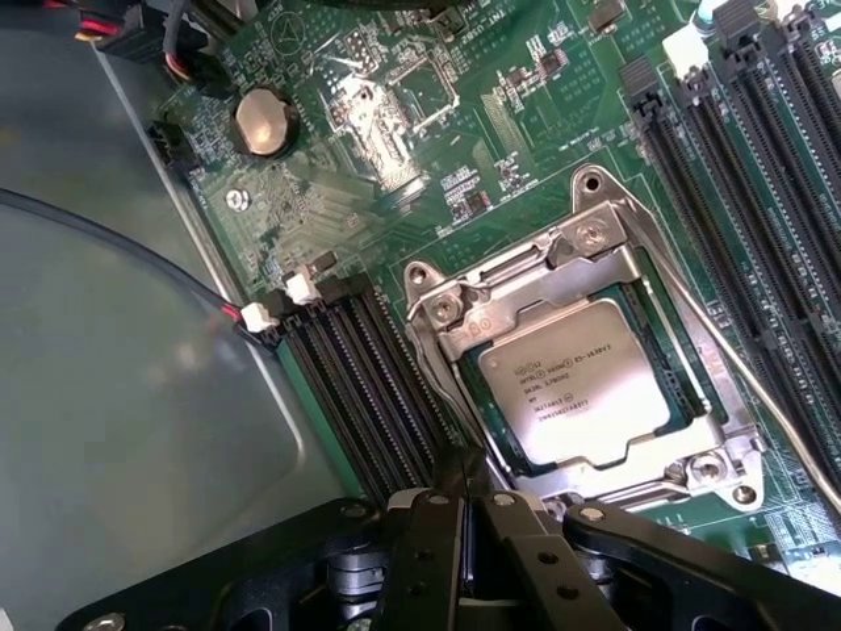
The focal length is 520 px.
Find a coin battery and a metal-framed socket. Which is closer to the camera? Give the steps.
Coin battery: pixel (264, 121), depth ≈ 16.2 cm
Metal-framed socket: pixel (585, 237), depth ≈ 13.5 cm
Depths: 13.5 < 16.2
Closer to the camera: metal-framed socket
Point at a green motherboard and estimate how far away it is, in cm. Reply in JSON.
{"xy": [383, 107], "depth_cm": 15.3}
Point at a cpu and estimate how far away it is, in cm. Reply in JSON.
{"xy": [588, 381], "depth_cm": 14.1}
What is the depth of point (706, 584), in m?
0.081
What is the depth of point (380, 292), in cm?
16.6
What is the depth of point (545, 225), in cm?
14.4
